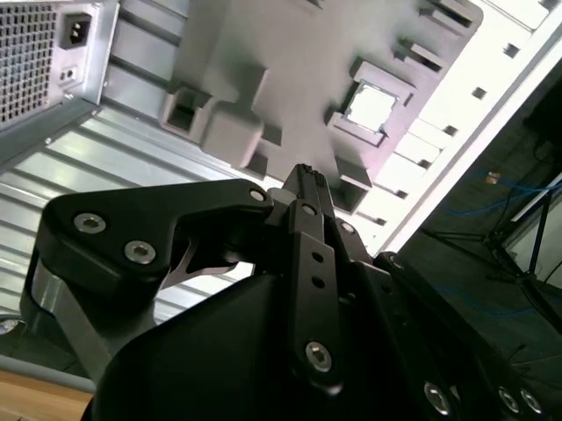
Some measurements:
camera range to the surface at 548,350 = 179cm
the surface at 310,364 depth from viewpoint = 6cm
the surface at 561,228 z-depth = 123cm
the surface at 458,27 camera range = 26cm
